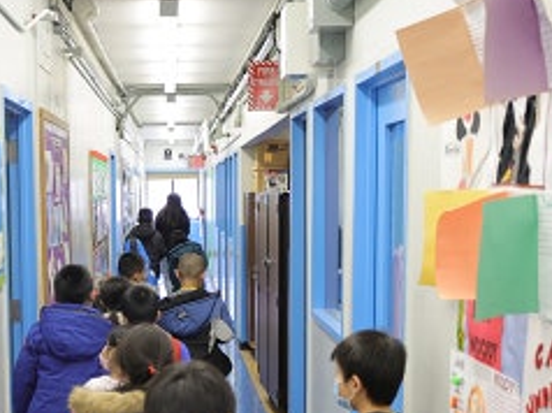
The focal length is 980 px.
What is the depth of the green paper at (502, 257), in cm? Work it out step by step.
Edges: (506, 196), (506, 315)
Actual size ≈ 21.7 cm
Apparent size = 315 - 196 = 119 px
Depth = focal length · actual size / apparent size = 980 · 21.7 / 119 = 178.7 cm
